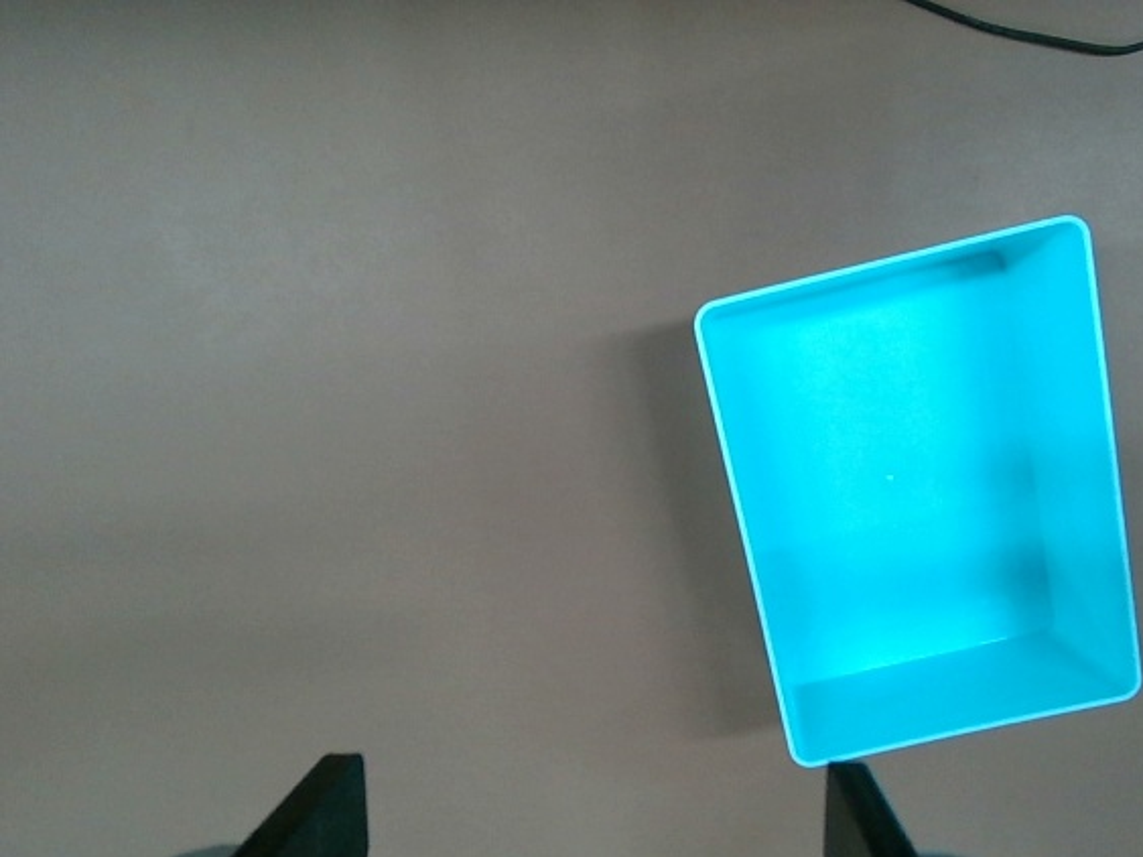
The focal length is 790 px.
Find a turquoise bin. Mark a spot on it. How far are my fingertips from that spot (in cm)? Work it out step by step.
Where the fingertips would meet: pixel (602, 776), depth ~ 16.4 cm
Turquoise bin: pixel (914, 401), depth ~ 58.0 cm
Forward = object depth - fingertip depth = 58.0 - 16.4 = 41.6 cm
Right of the fingertips ~ 20.3 cm
Down from the fingertips ~ -12.6 cm
Distance = sqrt(forward**2 + right**2 + down**2) = sqrt(41.6**2 + 20.3**2 + (-12.6)**2) = 48.0 cm
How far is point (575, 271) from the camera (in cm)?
56.7
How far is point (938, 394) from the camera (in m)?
0.58
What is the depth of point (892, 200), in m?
0.55
